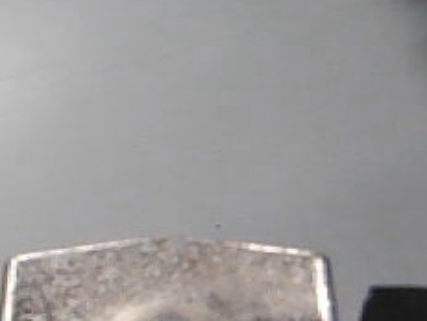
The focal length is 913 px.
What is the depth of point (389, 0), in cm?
144.5
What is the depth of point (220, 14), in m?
1.396
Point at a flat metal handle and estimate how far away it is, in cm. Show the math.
Location: (167, 288)
Edge pixels: (2, 291), (331, 287)
Apparent size = √((331 − 2)² + (291 − 287)²) = 329 px
True size ≈ 5.2 cm
Distance = focal length × true size ÷ apparent size = 913 × 5.2 ÷ 329 = 14.4 cm
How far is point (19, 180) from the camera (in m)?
1.254
